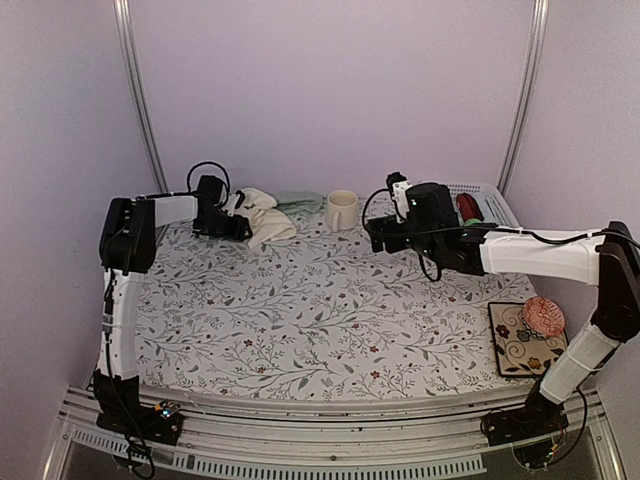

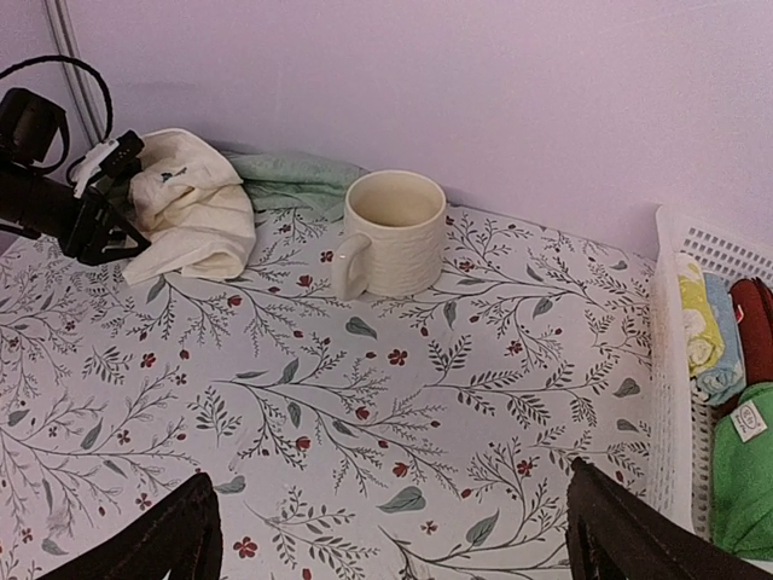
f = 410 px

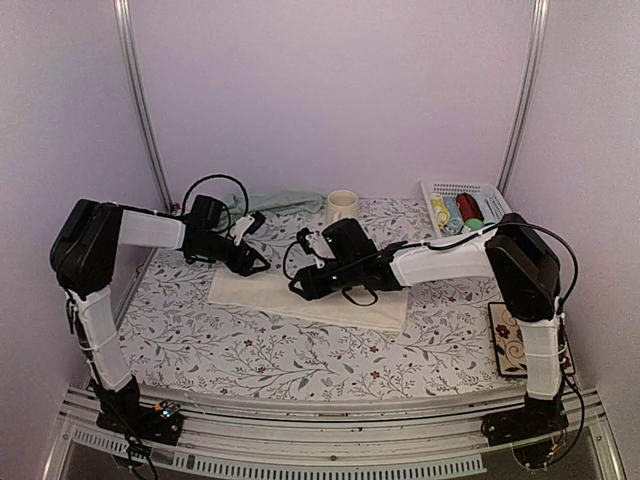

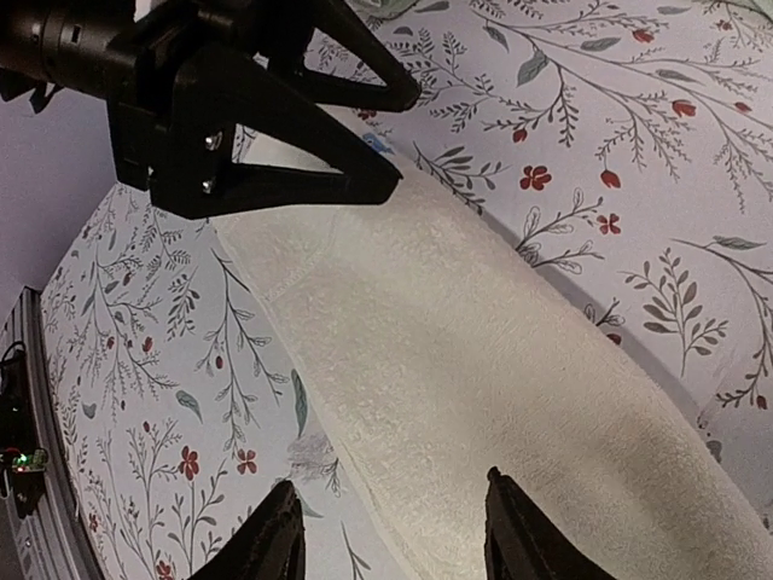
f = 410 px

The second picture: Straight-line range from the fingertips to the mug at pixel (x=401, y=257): 273 millimeters.
